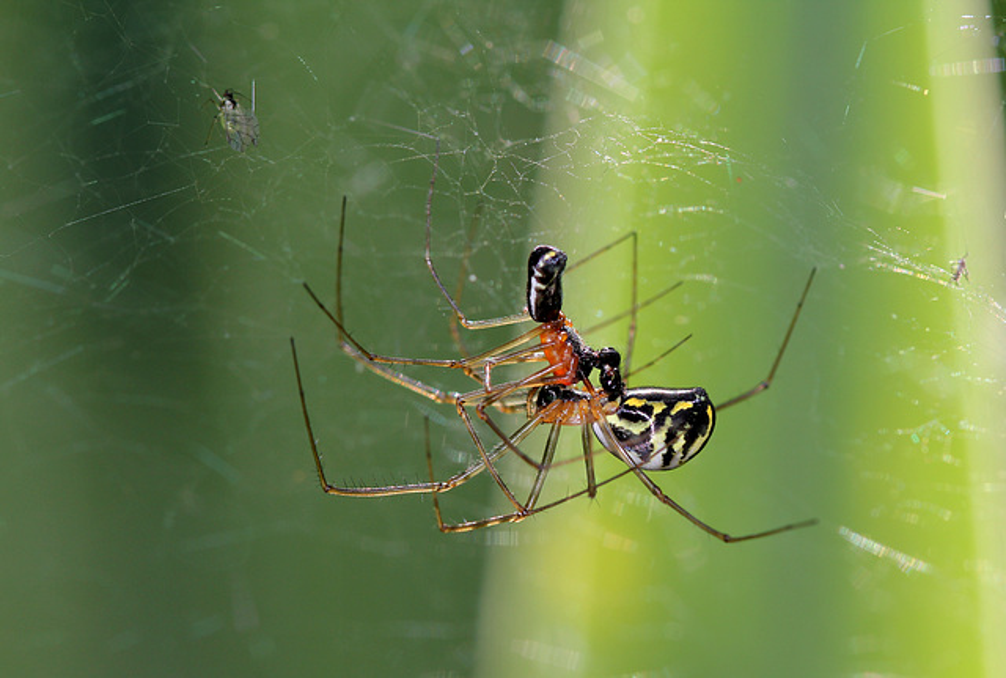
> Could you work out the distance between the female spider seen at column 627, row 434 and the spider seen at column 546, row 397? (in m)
0.003 metres
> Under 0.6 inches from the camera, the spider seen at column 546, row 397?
No
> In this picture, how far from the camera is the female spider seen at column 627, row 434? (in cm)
3.1 centimetres
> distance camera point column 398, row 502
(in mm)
34 millimetres
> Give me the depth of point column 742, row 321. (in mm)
28 millimetres
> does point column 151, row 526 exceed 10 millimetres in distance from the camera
Yes
